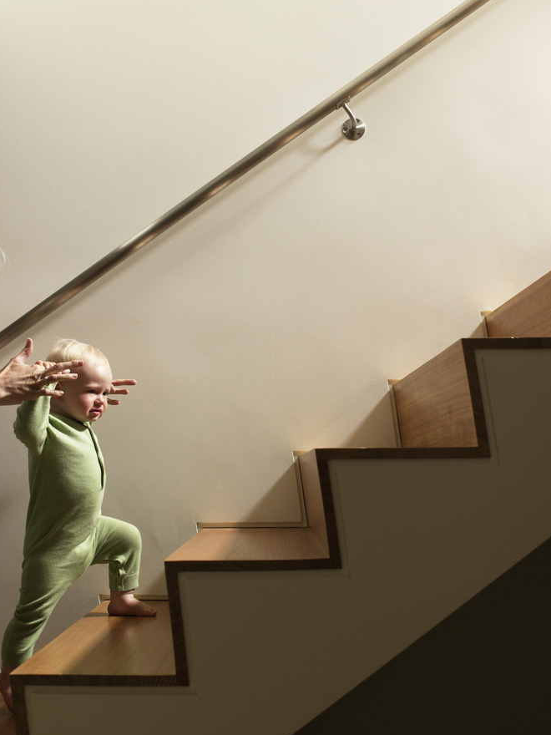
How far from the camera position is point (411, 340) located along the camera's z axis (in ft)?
4.58

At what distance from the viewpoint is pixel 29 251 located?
54.8 inches

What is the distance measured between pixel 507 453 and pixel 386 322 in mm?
622

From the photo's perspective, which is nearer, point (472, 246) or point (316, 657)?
point (316, 657)

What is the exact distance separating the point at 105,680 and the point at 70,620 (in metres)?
0.55

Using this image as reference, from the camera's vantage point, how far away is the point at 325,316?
1394 millimetres

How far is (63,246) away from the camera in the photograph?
140cm

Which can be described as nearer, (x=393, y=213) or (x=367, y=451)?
(x=367, y=451)

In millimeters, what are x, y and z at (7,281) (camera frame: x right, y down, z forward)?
(-597, -191, 1380)

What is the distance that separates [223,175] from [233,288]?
248 mm

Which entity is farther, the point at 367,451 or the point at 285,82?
the point at 285,82

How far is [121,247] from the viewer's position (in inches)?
52.3

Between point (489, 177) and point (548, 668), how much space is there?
3.49 feet

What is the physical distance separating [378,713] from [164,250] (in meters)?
1.06

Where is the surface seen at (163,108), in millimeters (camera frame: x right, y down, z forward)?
(-264, -607, 1449)

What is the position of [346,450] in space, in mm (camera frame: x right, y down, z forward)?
(92, 107, 806)

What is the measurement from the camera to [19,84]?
1453mm

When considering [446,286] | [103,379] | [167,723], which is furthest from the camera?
[446,286]

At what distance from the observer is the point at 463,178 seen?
4.77 feet

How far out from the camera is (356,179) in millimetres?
1446

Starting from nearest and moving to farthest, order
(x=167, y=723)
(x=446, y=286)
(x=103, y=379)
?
1. (x=167, y=723)
2. (x=103, y=379)
3. (x=446, y=286)

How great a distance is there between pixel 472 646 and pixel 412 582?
0.59 metres

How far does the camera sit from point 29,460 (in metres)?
1.10
